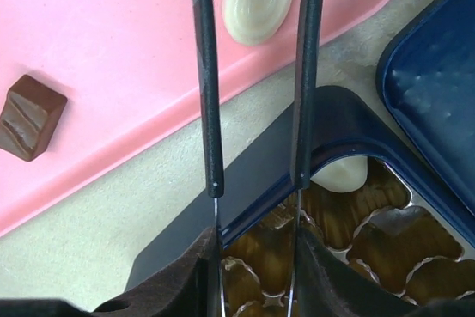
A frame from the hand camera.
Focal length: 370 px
measured fingertip distance to the chocolate ... 4.5 inches
fingertip plane to the pink tray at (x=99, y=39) ... 2.8 inches
sideways alignment to the pink tray ... Left by 2.7 inches
